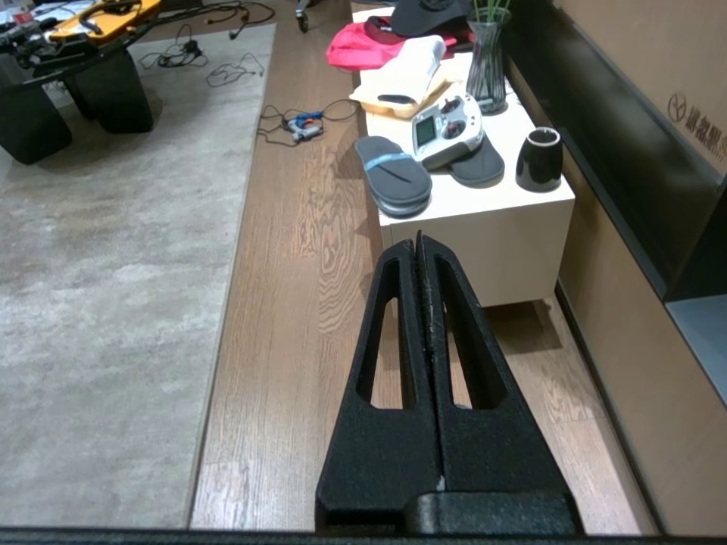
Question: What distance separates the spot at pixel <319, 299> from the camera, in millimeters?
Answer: Approx. 1359 mm.

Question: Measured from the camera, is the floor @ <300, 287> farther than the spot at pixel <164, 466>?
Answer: Yep.

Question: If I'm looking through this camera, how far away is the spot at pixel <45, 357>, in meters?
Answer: Approx. 1.330 m.

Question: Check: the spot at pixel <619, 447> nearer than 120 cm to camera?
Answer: Yep.

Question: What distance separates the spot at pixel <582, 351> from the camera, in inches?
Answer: Approx. 44.4 in.

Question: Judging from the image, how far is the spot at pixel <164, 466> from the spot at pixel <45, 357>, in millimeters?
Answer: Approx. 540 mm.

